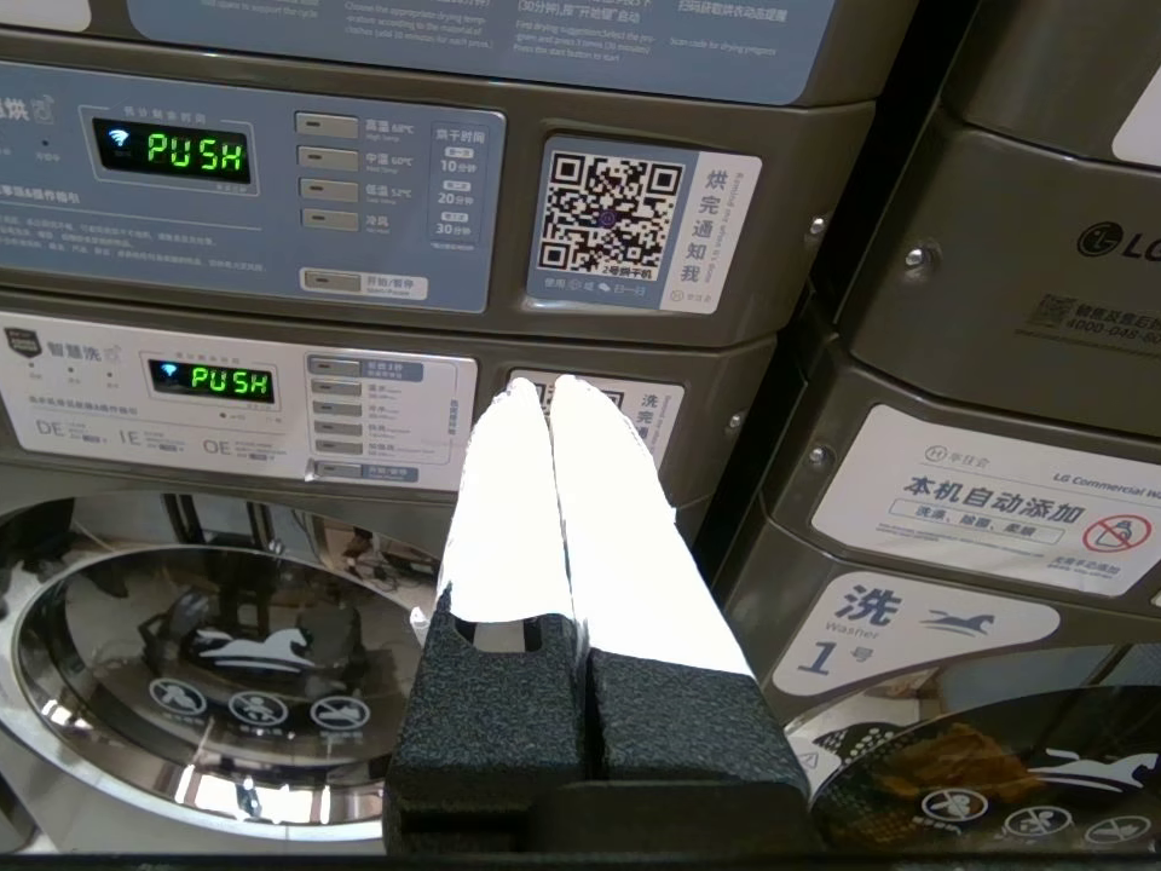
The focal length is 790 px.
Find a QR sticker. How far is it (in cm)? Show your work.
Pixel: (610, 197)
Edge pixels: (544, 209), (671, 223)
Span in pixels = √((671 - 544)² + (223 - 209)²) = 128 px
Real span ≈ 6.2 cm
Depth = focal length × real span / span in pixels = 790 × 6.2 / 128 = 38.3 cm
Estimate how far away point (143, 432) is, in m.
0.484
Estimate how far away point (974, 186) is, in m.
0.361
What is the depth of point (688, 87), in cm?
33.9
